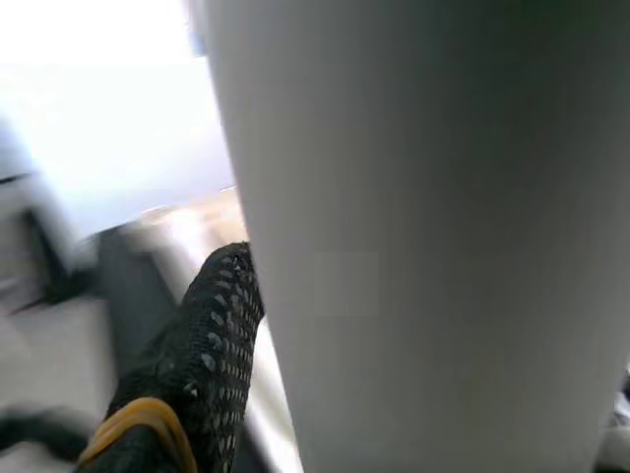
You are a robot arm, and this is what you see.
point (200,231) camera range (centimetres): 38.2
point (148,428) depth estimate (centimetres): 5.8
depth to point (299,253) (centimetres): 6.2
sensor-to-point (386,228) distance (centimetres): 5.6
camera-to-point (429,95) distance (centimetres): 4.8
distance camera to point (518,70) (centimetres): 4.7
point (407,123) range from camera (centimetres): 5.0
